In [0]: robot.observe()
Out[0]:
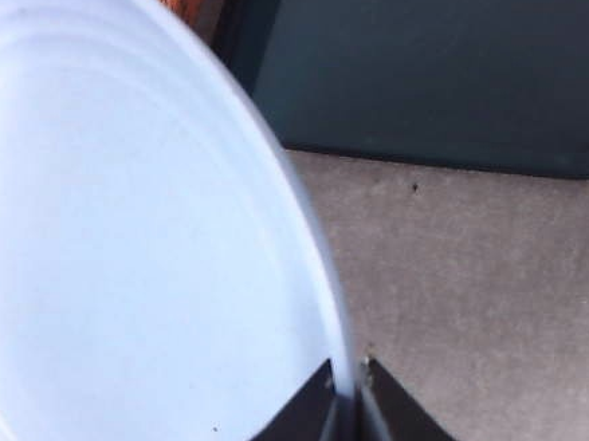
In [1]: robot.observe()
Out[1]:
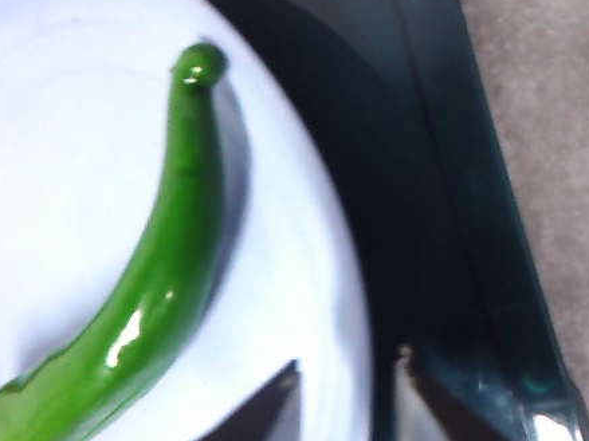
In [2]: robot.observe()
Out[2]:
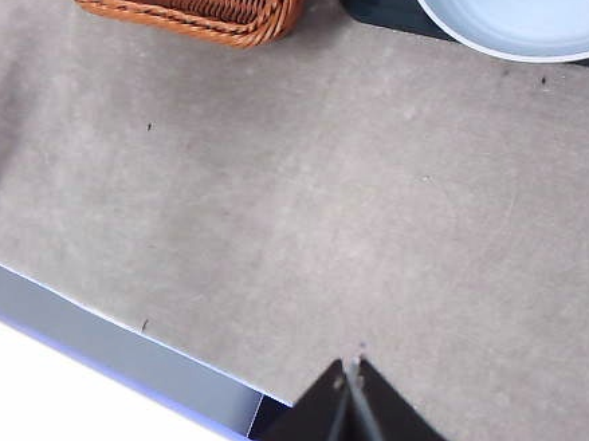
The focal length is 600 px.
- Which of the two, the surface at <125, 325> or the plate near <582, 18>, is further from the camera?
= surface at <125, 325>
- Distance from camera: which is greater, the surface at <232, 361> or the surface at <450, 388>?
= surface at <232, 361>
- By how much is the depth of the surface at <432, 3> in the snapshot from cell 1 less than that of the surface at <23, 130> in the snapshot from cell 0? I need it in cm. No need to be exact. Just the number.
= 5
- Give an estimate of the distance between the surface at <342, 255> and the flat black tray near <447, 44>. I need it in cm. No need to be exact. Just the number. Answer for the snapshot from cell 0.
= 14
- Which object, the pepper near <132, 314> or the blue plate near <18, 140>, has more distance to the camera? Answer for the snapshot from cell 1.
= blue plate
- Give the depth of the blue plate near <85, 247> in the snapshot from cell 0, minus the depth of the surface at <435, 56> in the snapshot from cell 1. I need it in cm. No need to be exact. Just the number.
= 5
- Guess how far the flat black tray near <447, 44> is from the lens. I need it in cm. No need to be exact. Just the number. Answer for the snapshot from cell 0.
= 36
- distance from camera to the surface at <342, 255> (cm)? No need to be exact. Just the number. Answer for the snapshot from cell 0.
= 35
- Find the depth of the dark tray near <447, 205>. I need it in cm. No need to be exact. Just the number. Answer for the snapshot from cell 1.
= 13
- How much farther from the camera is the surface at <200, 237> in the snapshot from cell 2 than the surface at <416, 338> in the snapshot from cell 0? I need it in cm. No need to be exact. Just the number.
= 14
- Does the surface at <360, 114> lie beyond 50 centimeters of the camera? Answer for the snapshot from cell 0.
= no
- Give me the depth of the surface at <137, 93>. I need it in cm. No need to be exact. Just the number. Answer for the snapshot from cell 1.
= 17
